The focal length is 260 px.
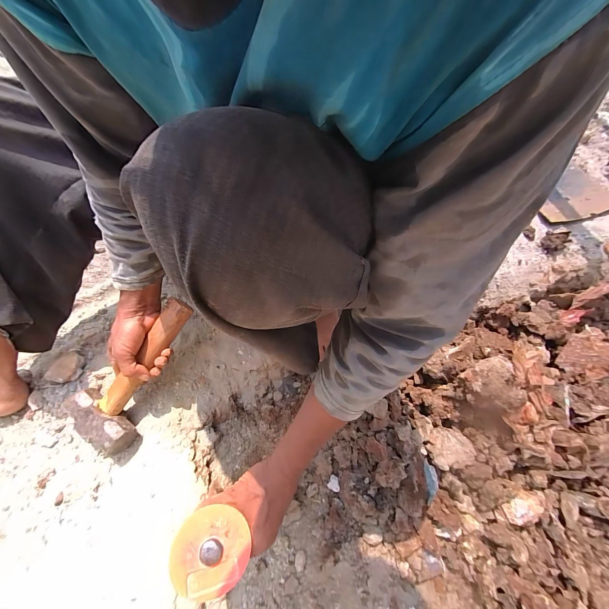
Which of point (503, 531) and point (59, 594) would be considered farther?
point (503, 531)

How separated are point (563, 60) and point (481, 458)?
22.13 inches

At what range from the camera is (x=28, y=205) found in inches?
13.65

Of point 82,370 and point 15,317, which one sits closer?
point 15,317

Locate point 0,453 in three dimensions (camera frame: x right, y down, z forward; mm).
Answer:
(-494, 242, 426)

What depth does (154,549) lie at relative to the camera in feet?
1.148

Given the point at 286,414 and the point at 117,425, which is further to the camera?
the point at 286,414

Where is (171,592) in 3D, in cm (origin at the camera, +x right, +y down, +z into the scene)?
(-17.0, 36.8, 33.6)

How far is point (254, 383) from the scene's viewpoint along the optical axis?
1.739 feet

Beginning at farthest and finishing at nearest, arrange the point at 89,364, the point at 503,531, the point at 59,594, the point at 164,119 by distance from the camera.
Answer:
1. the point at 89,364
2. the point at 503,531
3. the point at 59,594
4. the point at 164,119

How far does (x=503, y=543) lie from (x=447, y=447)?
0.549ft

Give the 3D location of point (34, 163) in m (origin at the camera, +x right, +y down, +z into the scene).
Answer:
(-0.338, -0.177, 0.329)

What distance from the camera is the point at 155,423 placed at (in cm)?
43.9

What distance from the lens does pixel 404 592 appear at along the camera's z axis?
434 mm

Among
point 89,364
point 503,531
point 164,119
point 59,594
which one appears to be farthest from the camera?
point 89,364

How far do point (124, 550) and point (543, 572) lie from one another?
2.142ft

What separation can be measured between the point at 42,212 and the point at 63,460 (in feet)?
1.237

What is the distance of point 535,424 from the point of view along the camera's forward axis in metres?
0.457

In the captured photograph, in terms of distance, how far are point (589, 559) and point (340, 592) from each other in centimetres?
44.6

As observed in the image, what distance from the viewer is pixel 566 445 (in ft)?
1.486

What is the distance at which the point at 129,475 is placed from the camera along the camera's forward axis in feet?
1.302

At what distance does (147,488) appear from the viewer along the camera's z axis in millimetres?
385

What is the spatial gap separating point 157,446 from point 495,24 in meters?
0.556
